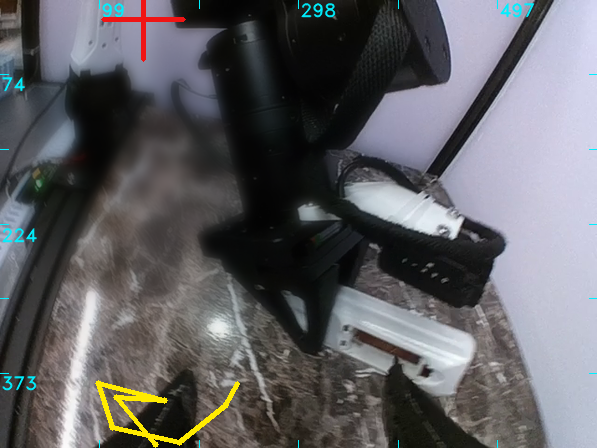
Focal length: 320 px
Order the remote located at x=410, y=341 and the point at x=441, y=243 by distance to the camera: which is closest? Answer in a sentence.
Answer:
Out of the remote located at x=410, y=341 and the point at x=441, y=243, closest to the camera is the point at x=441, y=243.
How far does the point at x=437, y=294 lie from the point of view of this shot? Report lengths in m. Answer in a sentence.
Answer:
The image puts the point at x=437, y=294 at a depth of 0.130 meters.
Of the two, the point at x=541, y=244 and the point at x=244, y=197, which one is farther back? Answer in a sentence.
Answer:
Between the point at x=541, y=244 and the point at x=244, y=197, the one lying at greater depth is the point at x=541, y=244.
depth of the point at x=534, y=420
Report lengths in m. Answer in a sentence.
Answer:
The estimated depth of the point at x=534, y=420 from the camera is 0.347 meters.
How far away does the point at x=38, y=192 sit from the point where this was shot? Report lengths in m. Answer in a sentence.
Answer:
From where the picture was taken, the point at x=38, y=192 is about 0.341 meters away.
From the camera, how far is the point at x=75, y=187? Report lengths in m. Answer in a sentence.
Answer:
The z-distance from the camera to the point at x=75, y=187 is 0.369 meters.
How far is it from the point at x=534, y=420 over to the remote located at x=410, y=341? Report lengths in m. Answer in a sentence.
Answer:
Measured point to point, the point at x=534, y=420 and the remote located at x=410, y=341 are 0.460 meters apart.
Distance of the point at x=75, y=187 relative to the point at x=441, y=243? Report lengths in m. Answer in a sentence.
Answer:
The point at x=441, y=243 and the point at x=75, y=187 are 0.439 meters apart.
